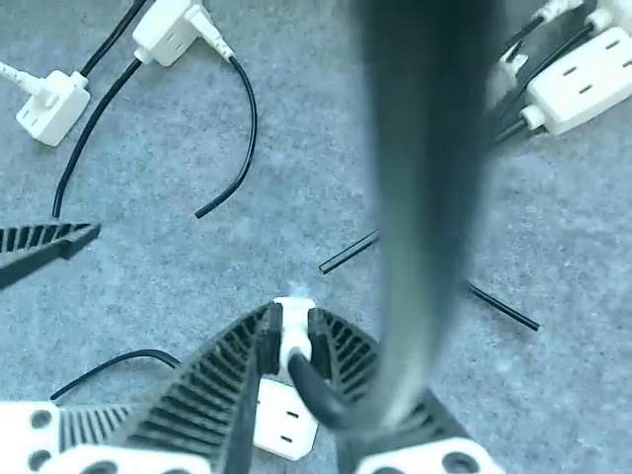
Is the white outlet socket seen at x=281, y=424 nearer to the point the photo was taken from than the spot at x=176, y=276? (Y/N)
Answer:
Y.
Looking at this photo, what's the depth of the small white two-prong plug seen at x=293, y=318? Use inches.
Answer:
5.1 in.
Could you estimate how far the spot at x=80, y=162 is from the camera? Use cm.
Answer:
33.4 cm.
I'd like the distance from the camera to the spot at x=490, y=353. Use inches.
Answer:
8.5 in.
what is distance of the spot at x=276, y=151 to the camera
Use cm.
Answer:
27.9 cm.
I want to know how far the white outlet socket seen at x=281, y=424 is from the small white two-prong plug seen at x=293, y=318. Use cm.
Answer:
12.2 cm.
